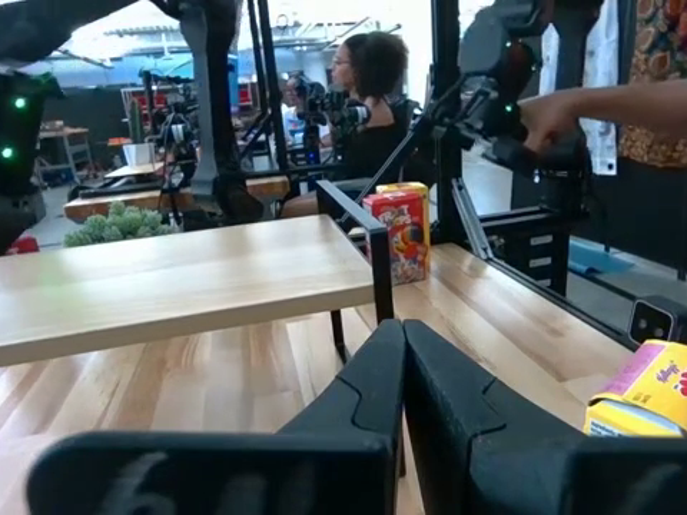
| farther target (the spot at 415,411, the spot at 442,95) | the spot at 442,95 |
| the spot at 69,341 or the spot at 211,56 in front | the spot at 69,341 |
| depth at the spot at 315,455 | 3.5 centimetres |
